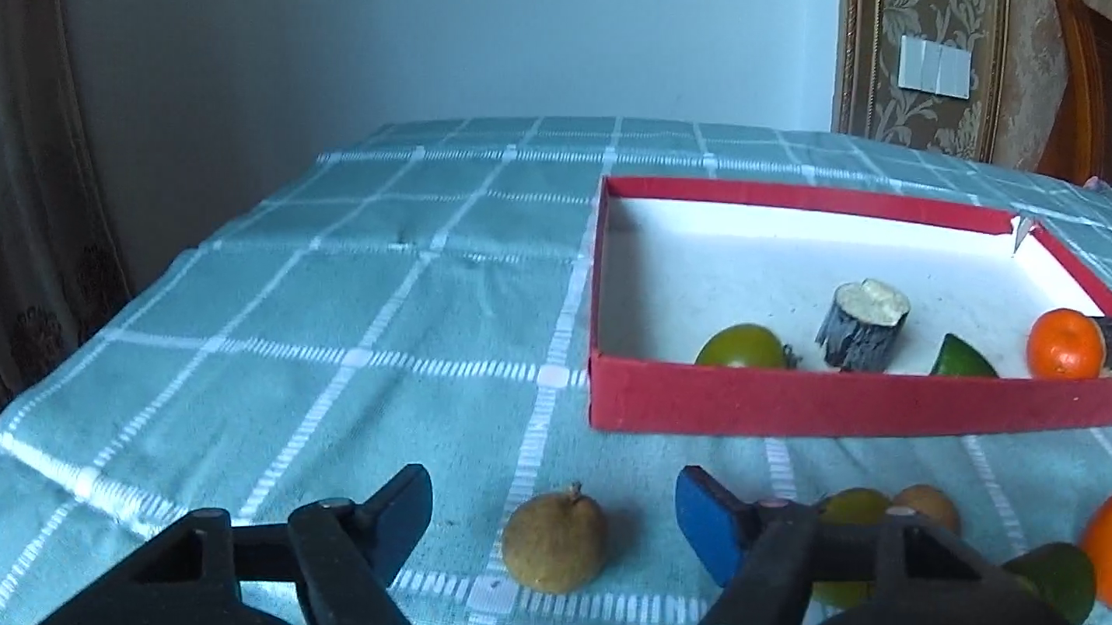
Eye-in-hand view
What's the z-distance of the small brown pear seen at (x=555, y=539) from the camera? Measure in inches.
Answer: Roughly 5.7 in from the viewpoint.
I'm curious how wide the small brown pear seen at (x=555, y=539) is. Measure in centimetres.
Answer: 3.0 cm wide.
